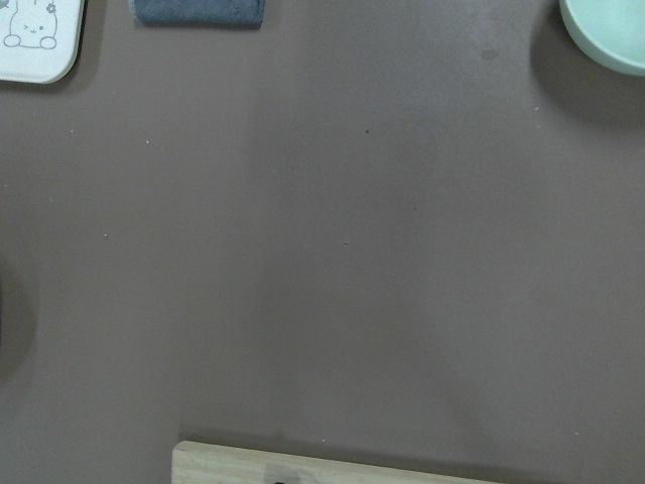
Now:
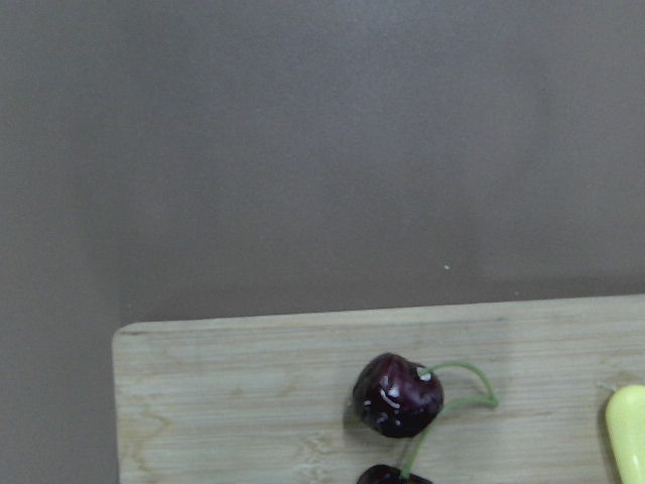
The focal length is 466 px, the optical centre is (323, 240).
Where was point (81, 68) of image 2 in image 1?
[173, 318]
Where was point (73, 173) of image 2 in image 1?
[165, 366]
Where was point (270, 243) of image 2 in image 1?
[246, 412]
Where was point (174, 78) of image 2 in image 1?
[212, 329]
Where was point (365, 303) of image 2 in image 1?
[285, 448]
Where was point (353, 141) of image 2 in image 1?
[288, 371]
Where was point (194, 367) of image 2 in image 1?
[204, 468]
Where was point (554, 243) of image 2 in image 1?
[378, 437]
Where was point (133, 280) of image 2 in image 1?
[186, 418]
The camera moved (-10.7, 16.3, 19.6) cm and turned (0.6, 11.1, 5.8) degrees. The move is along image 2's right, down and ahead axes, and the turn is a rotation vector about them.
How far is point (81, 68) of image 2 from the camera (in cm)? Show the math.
Match in image 1: (173, 318)
Lens distortion: small
With the camera's turn undone = (173, 318) rotated by (-0.6, -11.1, -5.8) degrees = (75, 351)
Shift in y = 351 − 68 = 283 px
Pixels from centre = 351 − 240 = 111 px
Depth = (focal length × move down − pixels from centre × move ahead) ÷ shift = (466 × 16.3 − 111 × 19.6) ÷ 283 = (7595.8 − 2175.6) ÷ 283 = 5420.2 ÷ 283 = 19.2 cm
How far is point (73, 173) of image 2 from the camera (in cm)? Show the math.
Match in image 1: (165, 366)
Lens distortion: small
With the camera's turn undone = (165, 366) rotated by (-0.6, -11.1, -5.8) degrees = (71, 404)
Shift in y = 404 − 173 = 231 px
Pixels from centre = 404 − 240 = 164 px
Depth = (focal length × move down − pixels from centre × move ahead) ÷ shift = (466 × 16.3 − 164 × 19.6) ÷ 231 = (7595.8 − 3214.4) ÷ 231 = 4381.4 ÷ 231 = 19.0 cm
